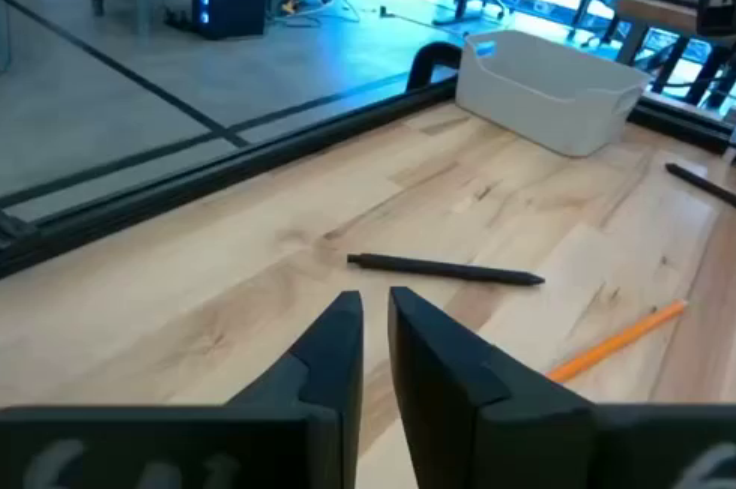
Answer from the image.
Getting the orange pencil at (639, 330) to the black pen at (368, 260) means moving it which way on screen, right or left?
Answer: Left.
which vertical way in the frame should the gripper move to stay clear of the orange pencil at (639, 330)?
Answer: Up.
